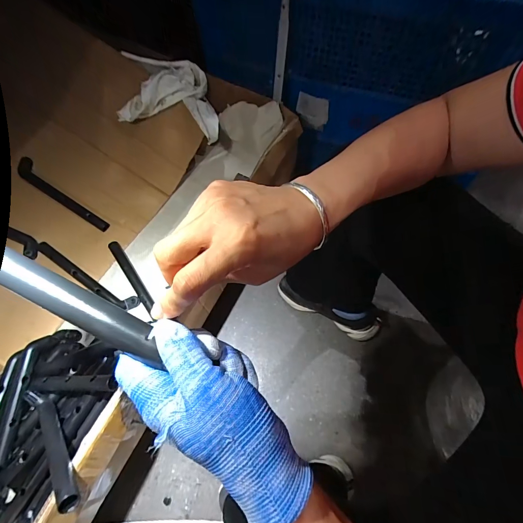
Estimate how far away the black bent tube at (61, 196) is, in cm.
70.5
